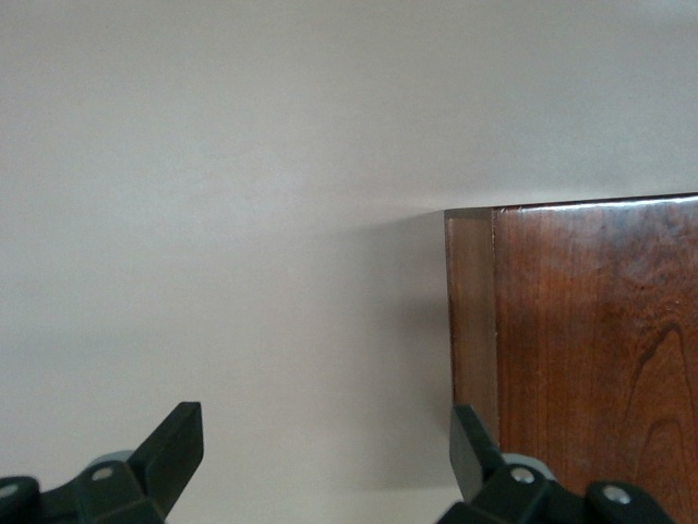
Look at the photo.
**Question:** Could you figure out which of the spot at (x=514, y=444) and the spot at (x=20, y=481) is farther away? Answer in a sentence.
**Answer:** The spot at (x=514, y=444) is deeper.

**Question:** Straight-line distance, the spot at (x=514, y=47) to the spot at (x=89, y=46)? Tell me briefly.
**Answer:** Roughly 564 millimetres in a straight line.

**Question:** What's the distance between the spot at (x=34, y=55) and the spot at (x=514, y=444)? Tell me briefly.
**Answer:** Roughly 750 millimetres.

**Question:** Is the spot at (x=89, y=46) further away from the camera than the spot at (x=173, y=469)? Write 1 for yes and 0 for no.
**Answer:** 1

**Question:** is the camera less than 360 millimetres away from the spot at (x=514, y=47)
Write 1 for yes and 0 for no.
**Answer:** 0

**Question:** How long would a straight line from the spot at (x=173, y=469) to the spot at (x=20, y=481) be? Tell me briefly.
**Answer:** About 39 millimetres.

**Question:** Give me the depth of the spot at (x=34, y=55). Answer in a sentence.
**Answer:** It's about 562 millimetres away.

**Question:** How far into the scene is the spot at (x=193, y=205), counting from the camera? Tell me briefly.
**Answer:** About 583 millimetres.

